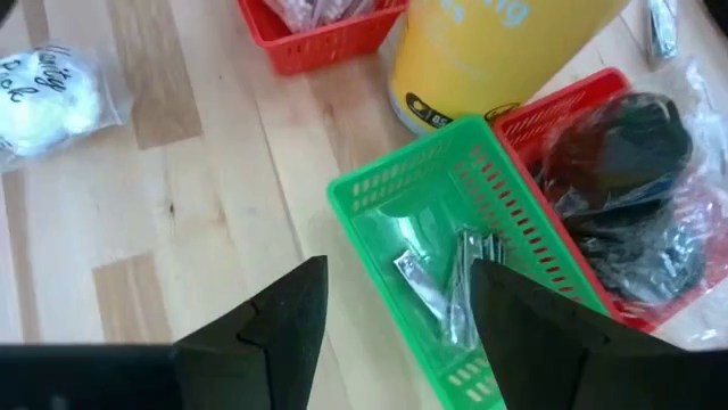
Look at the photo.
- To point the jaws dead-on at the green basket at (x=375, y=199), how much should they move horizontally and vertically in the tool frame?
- 2 millimetres left, then 32 millimetres down.
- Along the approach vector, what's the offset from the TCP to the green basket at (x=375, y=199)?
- 152 millimetres.
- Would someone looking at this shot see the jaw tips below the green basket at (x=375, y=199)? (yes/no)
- Yes.
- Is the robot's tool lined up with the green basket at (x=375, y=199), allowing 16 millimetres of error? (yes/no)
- No.
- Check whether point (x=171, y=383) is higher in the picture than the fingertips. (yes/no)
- No.
